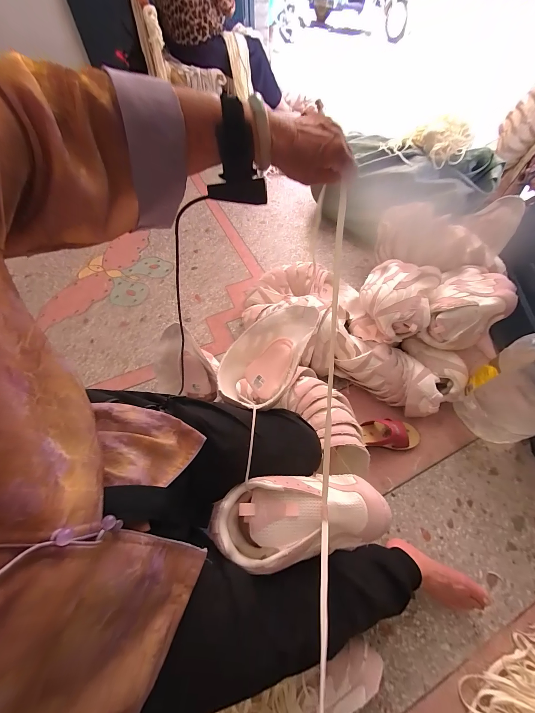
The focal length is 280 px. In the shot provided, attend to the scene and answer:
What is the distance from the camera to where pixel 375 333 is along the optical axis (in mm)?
874

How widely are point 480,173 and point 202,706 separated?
5.356ft

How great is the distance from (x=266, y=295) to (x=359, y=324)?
32.8 cm

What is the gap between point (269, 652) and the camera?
0.340 m

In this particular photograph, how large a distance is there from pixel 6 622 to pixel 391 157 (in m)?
1.482

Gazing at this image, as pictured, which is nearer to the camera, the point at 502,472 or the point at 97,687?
the point at 97,687

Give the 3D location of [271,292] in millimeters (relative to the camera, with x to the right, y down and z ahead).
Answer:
(15, -221, 950)

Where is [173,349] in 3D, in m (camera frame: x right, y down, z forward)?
(-0.227, -0.018, 0.667)

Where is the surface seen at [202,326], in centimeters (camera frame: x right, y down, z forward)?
(-23.8, -10.9, 101.3)

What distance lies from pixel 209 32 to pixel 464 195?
1.400 meters

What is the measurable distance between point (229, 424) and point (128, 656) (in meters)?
0.249

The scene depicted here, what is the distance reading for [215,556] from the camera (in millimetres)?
371

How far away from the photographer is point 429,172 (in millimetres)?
1061

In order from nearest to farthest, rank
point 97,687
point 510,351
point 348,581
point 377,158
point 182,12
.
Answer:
point 97,687 < point 348,581 < point 510,351 < point 377,158 < point 182,12

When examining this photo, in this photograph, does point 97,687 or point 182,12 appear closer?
point 97,687

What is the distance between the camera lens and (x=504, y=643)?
58.5 centimetres

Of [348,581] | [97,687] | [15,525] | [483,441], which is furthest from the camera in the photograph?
[483,441]

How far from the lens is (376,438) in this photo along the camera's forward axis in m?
0.792

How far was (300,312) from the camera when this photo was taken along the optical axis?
0.539 m

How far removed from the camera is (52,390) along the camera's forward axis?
0.212 meters

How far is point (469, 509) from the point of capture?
71.7 centimetres

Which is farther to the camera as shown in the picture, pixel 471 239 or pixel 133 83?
pixel 471 239

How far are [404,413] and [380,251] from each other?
22.96 inches
